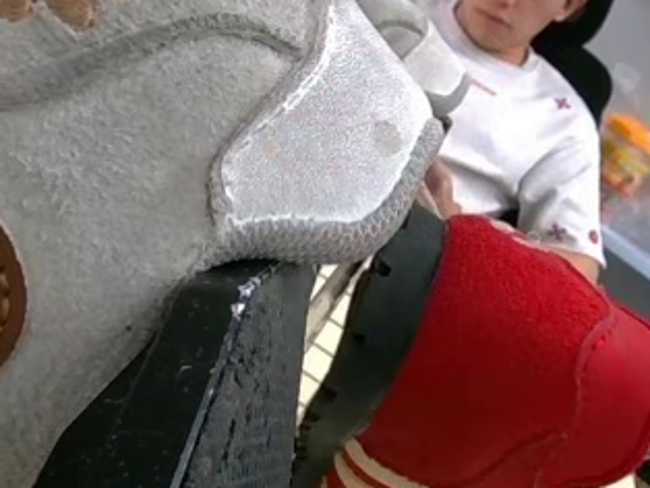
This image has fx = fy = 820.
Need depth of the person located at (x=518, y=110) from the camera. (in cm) approximately 116.2 centimeters
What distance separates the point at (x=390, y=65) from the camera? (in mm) approximately 105 millimeters
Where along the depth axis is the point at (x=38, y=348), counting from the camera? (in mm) approximately 81 millimeters
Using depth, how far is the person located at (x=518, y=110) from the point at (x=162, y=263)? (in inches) approximately 44.7 inches
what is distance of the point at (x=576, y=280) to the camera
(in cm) approximately 18.9 centimeters
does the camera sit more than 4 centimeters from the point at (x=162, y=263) yes
